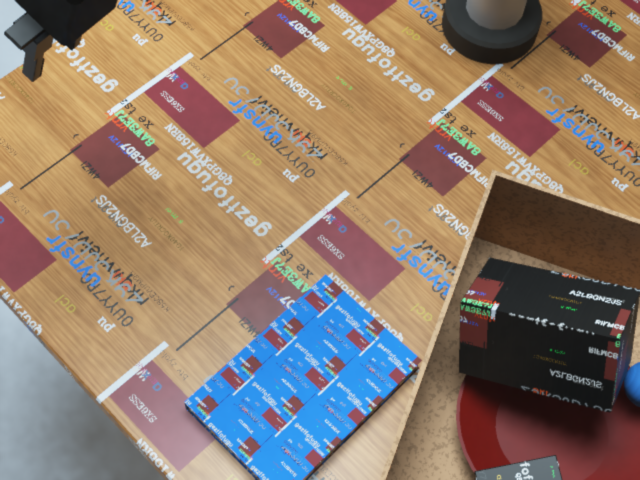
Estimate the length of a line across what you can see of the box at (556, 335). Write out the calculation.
Real size: about 14.7 cm
Endpoints: (460, 315), (631, 352)
Size in the image = sqrt((631 - 460)^2 + (352 - 315)^2) = 175 px
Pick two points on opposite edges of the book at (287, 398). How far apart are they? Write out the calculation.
Real size: about 18.2 cm
Endpoints: (232, 454), (371, 315)
Size in the image = sqrt((371 - 232)^2 + (454 - 315)^2) = 197 px
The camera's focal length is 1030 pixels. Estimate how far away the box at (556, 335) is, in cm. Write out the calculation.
Distance from the camera = focal length * real size / size in the image = 1030 * 14.7 / 175 = 86.5 cm
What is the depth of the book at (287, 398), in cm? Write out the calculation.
Distance from the camera = focal length * real size / size in the image = 1030 * 18.2 / 197 = 95.2 cm
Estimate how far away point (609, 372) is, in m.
0.83
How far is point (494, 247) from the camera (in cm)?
101.7
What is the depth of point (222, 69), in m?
1.11
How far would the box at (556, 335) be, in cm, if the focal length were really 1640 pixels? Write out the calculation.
Distance from the camera = focal length * real size / size in the image = 1640 * 14.7 / 175 = 137.8 cm
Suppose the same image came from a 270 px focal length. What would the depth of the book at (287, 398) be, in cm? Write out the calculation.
Distance from the camera = focal length * real size / size in the image = 270 * 18.2 / 197 = 24.9 cm
